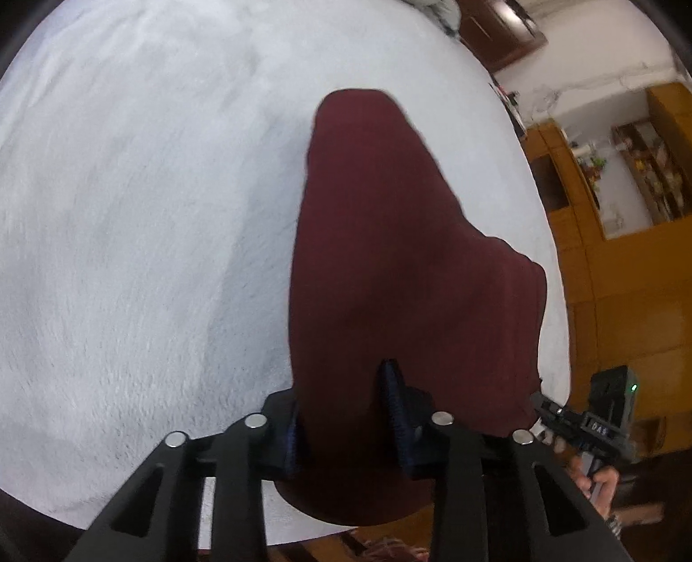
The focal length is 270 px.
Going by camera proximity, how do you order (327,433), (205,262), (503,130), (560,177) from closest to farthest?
(327,433)
(205,262)
(503,130)
(560,177)

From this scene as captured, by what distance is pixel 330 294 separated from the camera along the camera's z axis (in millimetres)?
117

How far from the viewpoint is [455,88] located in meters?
0.532

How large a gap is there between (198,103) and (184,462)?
18.6cm

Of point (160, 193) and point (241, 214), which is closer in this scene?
point (160, 193)

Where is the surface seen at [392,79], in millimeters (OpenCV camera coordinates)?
(68, -303, 325)

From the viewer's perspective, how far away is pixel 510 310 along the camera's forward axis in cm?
22.0

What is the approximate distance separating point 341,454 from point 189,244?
11.3cm

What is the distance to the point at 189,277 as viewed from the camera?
0.362ft

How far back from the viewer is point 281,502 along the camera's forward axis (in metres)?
0.110

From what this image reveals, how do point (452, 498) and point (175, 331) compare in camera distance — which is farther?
point (175, 331)

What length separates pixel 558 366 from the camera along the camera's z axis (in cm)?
50.9

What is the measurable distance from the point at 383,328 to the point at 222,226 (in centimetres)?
9.4

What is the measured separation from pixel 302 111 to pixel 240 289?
0.151 meters

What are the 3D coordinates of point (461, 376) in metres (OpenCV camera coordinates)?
(0.077, 0.063, 0.164)

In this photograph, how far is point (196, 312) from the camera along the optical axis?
10.9 cm

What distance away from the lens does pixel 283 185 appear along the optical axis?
0.156 m

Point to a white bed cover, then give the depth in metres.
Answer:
(124, 217), 0.095 metres
